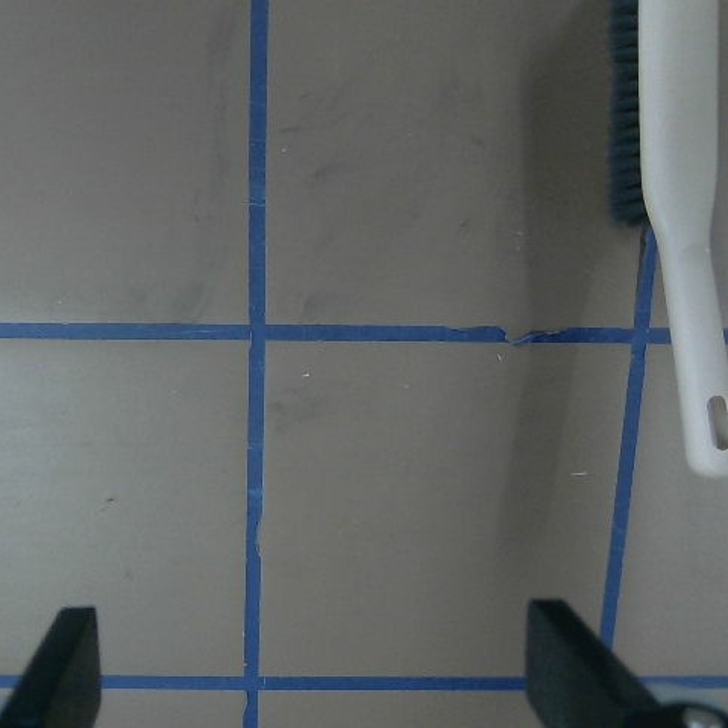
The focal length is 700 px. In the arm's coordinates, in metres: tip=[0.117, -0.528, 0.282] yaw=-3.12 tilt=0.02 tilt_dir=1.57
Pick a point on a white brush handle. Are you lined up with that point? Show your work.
White brush handle: at (675, 29)
Going straight down, the gripper lands at: (277, 405)
Gap right in the image ≈ 0.204 m
Gap up in the image ≈ 0.204 m
Image right, in the arm's axes = (cos(yaw), sin(yaw)) = (cos(-3.12), sin(-3.12)) = (-1.000, -0.022)
Image up, in the arm's axes = (-sin(yaw), cos(yaw)) = (0.022, -1.000)
Move = gap right × image right + gap up × image up = 0.204 × (-1.000, -0.022) + 0.204 × (0.022, -1.000) = (-0.200, -0.208) m
Target = tip + move = (0.117, -0.528) + (-0.200, -0.208) = (-0.083, -0.736) m
Length of the move = √((-0.200)² + (-0.208)²) = 0.289 m
Lined up (within 0.02 m)? 0.289 ≥ 0.02, so no
